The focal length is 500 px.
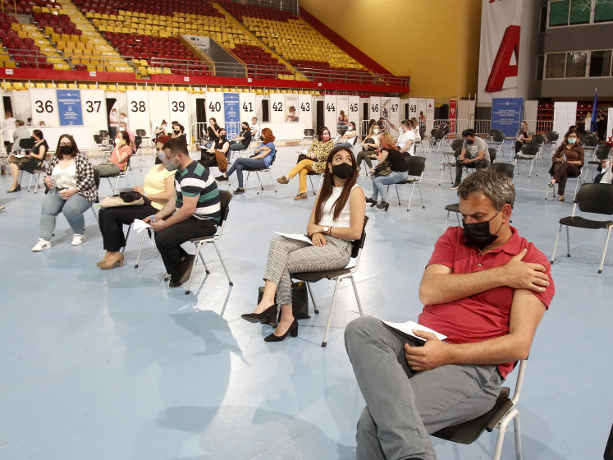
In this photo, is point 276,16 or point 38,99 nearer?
point 38,99

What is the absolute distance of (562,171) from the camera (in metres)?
8.96

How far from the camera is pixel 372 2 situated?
2977cm

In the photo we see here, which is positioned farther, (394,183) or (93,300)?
(394,183)

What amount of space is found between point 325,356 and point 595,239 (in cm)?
470

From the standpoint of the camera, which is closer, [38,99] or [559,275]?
[559,275]

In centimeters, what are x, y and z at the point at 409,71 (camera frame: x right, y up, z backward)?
(588, 903, -2864)

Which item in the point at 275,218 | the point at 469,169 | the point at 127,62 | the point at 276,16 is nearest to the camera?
the point at 275,218

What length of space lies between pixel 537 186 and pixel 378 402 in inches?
401

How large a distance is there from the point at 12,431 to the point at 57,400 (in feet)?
1.03

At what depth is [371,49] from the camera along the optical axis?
3048cm

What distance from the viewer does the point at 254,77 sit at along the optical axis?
23522 millimetres

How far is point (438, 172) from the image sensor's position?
42.0ft

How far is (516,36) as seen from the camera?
24478 millimetres

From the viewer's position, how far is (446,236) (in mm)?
2365

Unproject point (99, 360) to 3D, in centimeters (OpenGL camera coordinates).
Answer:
(-141, -89, -353)

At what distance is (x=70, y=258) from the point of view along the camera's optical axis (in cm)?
591

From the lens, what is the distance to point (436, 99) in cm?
2731

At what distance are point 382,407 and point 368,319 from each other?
40cm

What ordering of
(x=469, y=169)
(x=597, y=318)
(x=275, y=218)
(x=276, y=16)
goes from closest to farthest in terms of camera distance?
1. (x=597, y=318)
2. (x=275, y=218)
3. (x=469, y=169)
4. (x=276, y=16)

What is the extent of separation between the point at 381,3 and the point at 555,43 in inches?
398

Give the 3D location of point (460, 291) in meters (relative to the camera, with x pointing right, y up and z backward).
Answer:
(0.66, -0.26, -2.12)

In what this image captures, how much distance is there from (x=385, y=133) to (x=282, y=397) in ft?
20.6
